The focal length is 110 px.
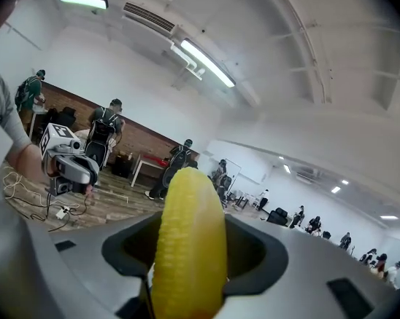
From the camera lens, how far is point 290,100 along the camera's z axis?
1.831 meters

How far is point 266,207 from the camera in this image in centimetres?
538.0

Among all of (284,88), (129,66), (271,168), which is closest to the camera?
(284,88)

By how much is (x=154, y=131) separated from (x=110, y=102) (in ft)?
4.448

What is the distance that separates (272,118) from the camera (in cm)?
214.6

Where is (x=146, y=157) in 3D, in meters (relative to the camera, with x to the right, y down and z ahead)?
(-1.339, -0.062, 2.577)

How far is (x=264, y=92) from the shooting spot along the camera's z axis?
2.115 metres

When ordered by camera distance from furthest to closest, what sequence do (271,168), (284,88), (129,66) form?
(271,168) > (129,66) > (284,88)

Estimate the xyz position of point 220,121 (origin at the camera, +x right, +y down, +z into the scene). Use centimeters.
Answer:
(70.4, -128.4, 355.6)

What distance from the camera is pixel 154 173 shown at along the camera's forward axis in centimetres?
318.6

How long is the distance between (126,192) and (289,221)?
6751 millimetres

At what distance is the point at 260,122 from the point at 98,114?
316.5cm

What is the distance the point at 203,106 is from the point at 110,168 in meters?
3.182

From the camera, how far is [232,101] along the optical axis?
118.75 inches

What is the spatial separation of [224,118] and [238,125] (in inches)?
27.89

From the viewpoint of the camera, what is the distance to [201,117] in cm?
328.3

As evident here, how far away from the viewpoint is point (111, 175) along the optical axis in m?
2.166

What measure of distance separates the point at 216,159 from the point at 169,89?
2.729m

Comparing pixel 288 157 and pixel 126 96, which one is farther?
pixel 126 96

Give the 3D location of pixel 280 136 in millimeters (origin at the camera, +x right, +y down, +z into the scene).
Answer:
(1613, -458, 1935)

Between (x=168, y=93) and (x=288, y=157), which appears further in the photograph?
(x=168, y=93)

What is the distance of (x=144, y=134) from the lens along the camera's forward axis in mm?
2729
